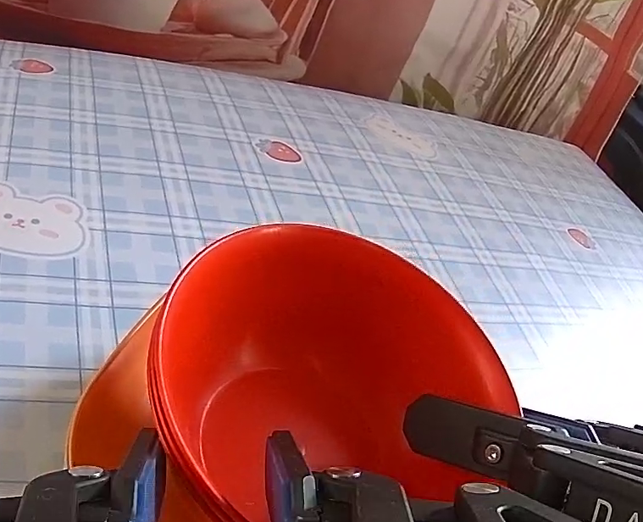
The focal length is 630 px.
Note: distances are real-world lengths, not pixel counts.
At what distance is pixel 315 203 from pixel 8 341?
7.98 inches

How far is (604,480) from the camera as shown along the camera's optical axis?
0.132 metres

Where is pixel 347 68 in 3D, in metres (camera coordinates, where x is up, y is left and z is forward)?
(0.200, -0.031, 0.645)

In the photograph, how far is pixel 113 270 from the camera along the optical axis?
0.270 metres

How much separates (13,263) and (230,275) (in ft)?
0.416

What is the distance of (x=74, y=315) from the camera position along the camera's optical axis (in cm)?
24.3

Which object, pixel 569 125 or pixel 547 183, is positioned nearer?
pixel 547 183

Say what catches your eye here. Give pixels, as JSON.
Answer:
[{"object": "orange plate", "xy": [111, 424]}]

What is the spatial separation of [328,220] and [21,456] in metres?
0.223

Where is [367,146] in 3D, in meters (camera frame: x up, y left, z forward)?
(0.083, -0.034, 0.456)

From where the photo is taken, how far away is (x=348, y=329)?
20.6 centimetres

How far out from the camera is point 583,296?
1.392 ft

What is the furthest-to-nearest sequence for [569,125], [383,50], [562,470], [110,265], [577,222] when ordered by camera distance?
[569,125], [383,50], [577,222], [110,265], [562,470]

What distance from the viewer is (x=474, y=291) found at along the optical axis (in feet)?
1.224

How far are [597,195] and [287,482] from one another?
56.1cm

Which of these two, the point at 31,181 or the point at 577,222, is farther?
the point at 577,222

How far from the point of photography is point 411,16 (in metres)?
0.620

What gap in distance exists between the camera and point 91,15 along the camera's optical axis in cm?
49.8
